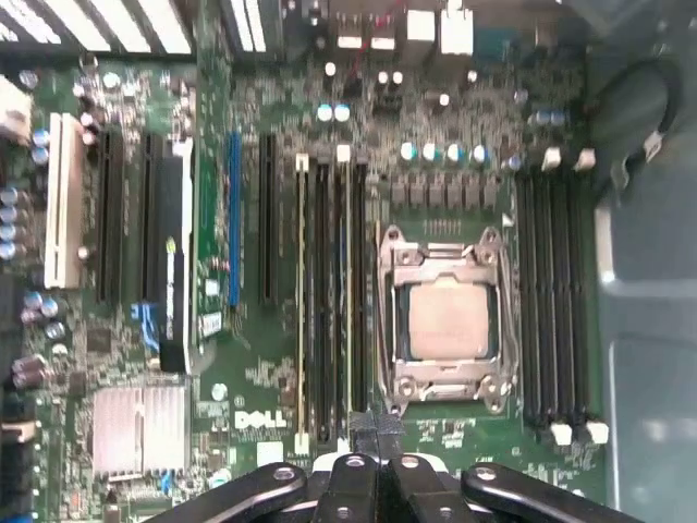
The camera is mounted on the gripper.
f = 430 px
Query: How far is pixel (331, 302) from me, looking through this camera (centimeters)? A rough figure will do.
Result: 23 centimeters
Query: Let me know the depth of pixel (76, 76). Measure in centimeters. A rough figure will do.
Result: 23 centimeters
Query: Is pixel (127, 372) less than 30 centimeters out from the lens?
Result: Yep
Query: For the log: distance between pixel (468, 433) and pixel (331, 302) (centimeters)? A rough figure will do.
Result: 10 centimeters
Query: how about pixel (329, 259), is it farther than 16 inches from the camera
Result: Nope
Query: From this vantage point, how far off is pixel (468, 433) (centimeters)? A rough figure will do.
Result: 23 centimeters
